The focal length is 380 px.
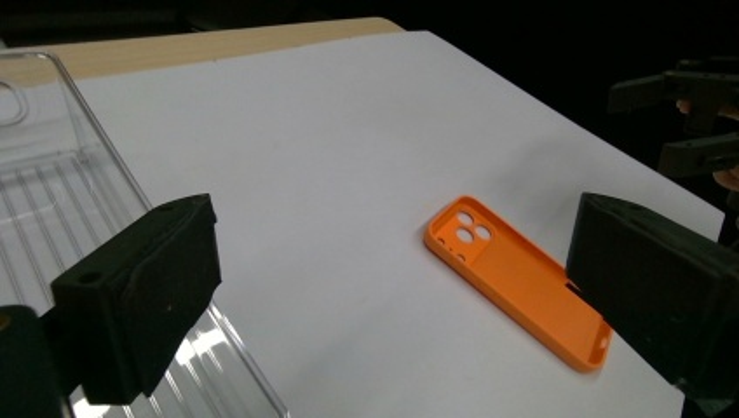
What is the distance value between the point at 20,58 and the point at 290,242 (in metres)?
0.187

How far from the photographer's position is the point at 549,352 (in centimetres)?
26.4

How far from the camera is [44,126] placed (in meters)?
0.244

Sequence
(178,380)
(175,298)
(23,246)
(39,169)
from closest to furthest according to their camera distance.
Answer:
(175,298) < (178,380) < (23,246) < (39,169)

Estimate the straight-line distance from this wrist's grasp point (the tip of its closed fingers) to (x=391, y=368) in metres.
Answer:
0.146

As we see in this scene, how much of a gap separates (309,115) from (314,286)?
194 millimetres

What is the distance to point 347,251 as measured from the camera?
0.905 ft

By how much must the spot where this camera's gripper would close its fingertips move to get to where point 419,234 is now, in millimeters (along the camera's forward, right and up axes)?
(196, 31, -18)

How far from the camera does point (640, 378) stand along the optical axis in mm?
270

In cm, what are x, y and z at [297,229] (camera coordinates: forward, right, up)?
(27.7, -5.2, -1.4)

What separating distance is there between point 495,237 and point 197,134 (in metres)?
0.268

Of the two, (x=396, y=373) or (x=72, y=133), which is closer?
(x=396, y=373)

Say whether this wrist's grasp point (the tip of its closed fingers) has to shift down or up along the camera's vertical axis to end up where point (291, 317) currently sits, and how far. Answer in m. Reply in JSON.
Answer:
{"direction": "down", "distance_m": 0.064}

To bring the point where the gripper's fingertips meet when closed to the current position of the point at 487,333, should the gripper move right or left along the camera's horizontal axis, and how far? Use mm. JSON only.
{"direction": "right", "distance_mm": 72}

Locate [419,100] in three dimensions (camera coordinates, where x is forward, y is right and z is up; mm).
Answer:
(462, 61, 134)

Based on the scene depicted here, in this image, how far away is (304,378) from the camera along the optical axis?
20.7cm

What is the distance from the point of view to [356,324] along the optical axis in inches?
9.39

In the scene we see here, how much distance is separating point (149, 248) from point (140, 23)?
6.442ft

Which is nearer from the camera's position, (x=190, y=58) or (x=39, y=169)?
(x=39, y=169)

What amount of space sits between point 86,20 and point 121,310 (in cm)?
197.5

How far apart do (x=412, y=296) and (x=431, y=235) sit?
53 mm

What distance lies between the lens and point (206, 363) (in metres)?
0.199

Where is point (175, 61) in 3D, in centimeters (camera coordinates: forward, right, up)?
(41.1, -21.2, 16.2)

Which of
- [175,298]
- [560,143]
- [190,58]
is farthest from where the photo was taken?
[560,143]

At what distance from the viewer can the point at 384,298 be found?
25.7 cm

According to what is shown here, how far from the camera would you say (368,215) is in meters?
0.306
